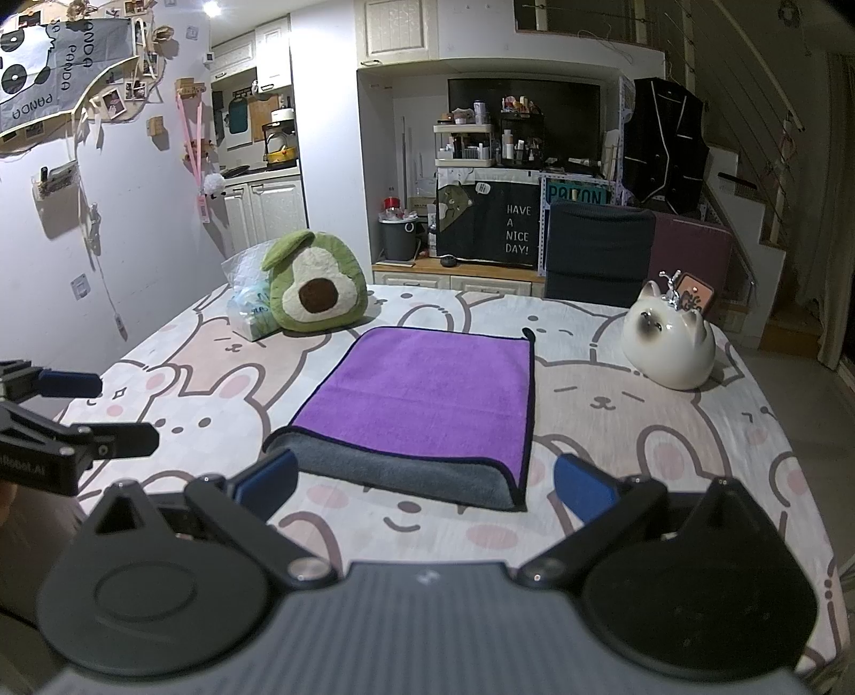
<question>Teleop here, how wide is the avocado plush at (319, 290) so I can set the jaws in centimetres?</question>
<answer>Something like 17 cm.</answer>
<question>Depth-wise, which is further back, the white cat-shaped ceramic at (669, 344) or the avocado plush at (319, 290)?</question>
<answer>My answer is the avocado plush.</answer>
